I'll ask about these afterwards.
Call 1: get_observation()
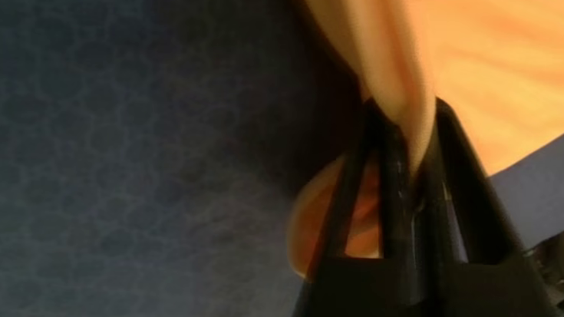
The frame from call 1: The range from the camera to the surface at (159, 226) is 0.120 m.
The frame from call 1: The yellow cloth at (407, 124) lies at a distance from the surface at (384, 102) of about 0.008 m.
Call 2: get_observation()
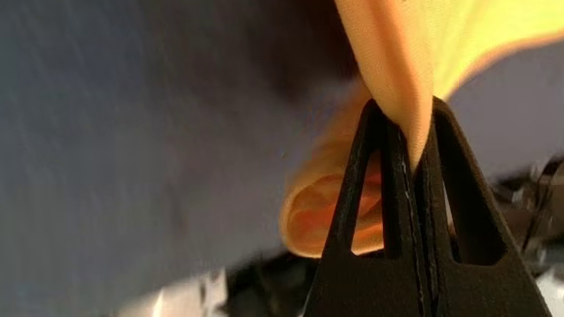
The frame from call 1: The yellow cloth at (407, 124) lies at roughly 0.110 m from the camera.
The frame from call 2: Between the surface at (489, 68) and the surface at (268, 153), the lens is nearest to the surface at (268, 153).
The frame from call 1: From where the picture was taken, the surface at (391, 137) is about 0.110 m away.
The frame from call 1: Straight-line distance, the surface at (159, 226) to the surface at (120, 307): 0.022 m.
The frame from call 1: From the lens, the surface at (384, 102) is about 0.113 m away.
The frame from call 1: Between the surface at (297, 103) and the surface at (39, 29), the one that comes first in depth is the surface at (39, 29).
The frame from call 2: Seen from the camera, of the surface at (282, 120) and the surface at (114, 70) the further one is the surface at (282, 120).
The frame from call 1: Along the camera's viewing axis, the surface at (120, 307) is 0.126 m out.
